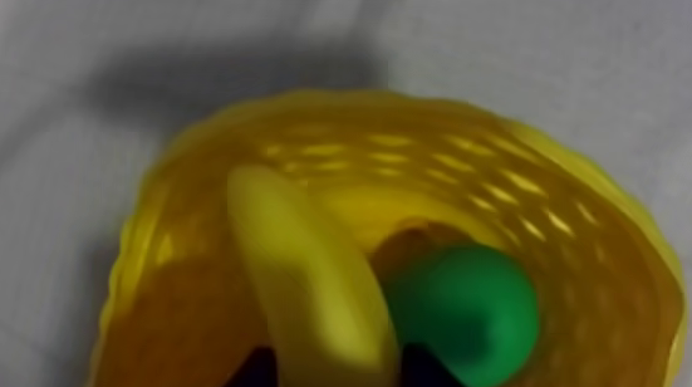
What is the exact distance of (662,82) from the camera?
0.261m

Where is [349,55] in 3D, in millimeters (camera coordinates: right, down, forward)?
(2, -79, 273)

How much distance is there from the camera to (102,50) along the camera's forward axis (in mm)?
283

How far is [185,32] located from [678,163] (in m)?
0.323

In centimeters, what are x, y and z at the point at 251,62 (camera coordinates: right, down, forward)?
(-5.5, -7.7, 27.5)

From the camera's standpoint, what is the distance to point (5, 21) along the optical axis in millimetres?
289

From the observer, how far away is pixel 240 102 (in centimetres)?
27.3

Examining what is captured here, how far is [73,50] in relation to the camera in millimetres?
285

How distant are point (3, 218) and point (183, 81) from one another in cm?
16.5

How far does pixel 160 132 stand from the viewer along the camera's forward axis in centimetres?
27.5

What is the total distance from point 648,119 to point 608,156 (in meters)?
0.042

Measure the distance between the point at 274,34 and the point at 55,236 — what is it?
190 millimetres

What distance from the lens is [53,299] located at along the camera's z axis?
0.889ft

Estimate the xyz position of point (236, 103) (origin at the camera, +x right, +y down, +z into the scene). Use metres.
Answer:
(-0.063, -0.052, 0.272)

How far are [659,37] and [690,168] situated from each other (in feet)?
0.293

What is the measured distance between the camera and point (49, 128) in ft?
0.921

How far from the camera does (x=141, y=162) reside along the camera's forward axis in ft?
0.901

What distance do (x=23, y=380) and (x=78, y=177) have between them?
152 millimetres
